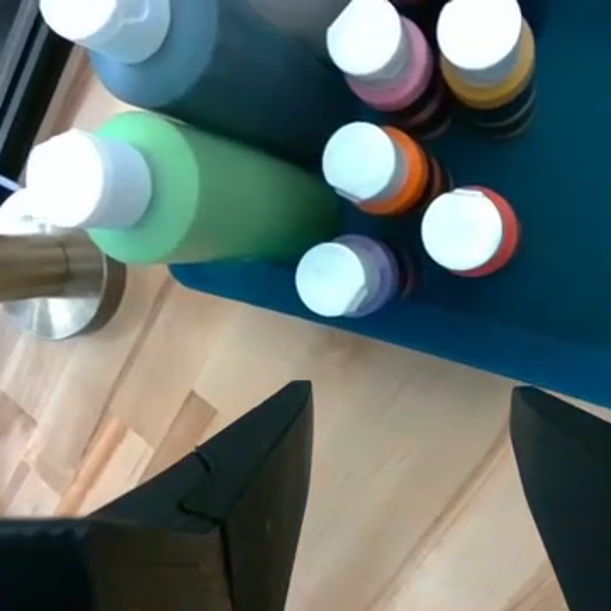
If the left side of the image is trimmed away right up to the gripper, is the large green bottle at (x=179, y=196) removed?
yes
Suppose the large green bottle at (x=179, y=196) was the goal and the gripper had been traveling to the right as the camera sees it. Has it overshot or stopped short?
overshot
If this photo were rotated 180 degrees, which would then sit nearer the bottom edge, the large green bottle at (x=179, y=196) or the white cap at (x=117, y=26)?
the white cap
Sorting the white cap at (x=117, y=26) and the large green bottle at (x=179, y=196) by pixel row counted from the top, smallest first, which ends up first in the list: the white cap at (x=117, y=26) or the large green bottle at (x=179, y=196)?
the white cap
